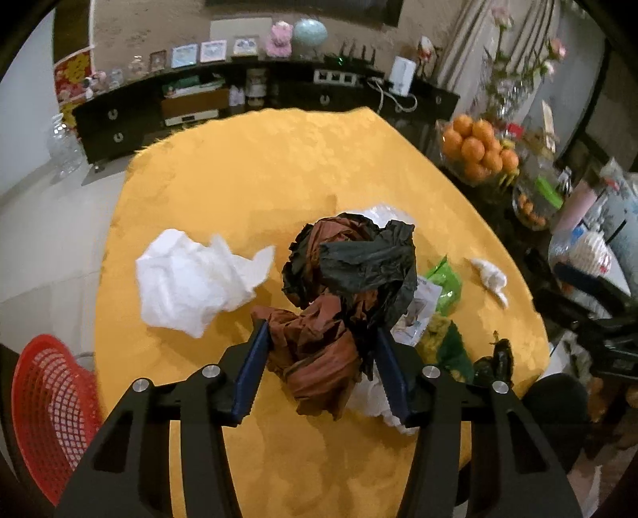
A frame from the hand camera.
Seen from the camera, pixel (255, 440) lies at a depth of 148mm.
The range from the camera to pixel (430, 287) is 214mm.
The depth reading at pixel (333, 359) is 103mm.
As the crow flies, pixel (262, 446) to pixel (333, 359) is 116mm.
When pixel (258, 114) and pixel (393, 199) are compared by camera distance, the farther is pixel (258, 114).
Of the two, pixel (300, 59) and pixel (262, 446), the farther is pixel (300, 59).
